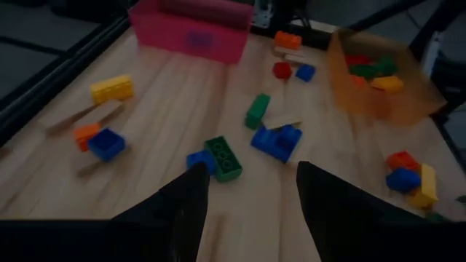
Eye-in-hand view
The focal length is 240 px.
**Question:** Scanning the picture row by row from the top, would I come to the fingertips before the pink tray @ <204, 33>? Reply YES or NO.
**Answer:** NO.

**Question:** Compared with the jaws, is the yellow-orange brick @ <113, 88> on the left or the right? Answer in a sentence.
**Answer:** The yellow-orange brick @ <113, 88> is positioned to the gripper's left.

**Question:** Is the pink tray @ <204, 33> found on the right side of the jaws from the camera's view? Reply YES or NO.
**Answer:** NO

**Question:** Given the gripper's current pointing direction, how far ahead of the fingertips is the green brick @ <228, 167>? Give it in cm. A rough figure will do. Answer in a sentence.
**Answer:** To be level with the green brick @ <228, 167>, the gripper must still advance 20 centimeters.

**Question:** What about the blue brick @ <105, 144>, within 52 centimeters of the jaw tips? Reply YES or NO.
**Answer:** YES

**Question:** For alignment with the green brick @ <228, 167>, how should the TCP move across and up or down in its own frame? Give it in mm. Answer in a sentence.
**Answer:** The sideways and vertical offset from the gripper's axis to the green brick @ <228, 167> is 19 millimeters left and 102 millimeters down.

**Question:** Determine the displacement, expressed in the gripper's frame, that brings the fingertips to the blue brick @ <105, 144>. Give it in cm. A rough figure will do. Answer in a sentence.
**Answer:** The hand-frame displacement from the fingertips to the blue brick @ <105, 144> is 18 centimeters left, 6 centimeters down and 18 centimeters forward.

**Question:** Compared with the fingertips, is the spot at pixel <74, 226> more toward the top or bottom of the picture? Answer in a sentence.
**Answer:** The spot at pixel <74, 226> is nearer the bottom of the picture than the fingertips.

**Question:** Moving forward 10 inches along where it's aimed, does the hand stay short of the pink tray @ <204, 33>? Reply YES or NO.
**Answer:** YES

